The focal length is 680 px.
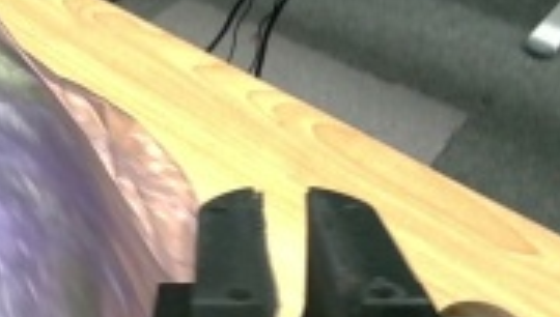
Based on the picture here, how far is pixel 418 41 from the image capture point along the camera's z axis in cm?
156.6

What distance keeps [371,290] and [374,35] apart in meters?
1.541

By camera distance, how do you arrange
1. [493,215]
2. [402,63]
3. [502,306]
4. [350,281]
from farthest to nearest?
[402,63]
[493,215]
[502,306]
[350,281]

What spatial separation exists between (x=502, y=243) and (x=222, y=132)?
16.3 centimetres

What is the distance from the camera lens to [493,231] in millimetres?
357

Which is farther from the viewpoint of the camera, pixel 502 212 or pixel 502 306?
pixel 502 212

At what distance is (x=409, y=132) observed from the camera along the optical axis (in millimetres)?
1367

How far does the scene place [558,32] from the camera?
61.27 inches

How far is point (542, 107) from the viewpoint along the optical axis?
1.439m

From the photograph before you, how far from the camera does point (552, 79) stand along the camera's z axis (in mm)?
1504

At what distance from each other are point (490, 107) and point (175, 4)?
74.6 cm

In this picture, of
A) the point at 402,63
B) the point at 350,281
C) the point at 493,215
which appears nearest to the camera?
the point at 350,281

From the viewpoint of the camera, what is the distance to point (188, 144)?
384 millimetres

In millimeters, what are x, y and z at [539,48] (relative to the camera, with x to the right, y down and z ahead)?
(563, -239, 1542)

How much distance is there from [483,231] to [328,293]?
29.2cm

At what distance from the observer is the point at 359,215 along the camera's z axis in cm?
9.8

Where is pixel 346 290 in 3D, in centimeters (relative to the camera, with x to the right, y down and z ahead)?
(0.7, 1.5, 7.7)

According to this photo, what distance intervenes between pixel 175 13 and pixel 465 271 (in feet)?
4.433

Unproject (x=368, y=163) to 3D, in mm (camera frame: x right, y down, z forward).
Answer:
(49, 3, 386)

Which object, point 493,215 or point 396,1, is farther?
point 396,1

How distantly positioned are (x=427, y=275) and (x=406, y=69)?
1202mm

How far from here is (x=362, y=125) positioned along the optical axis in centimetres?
137.5

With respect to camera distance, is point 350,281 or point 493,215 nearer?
point 350,281
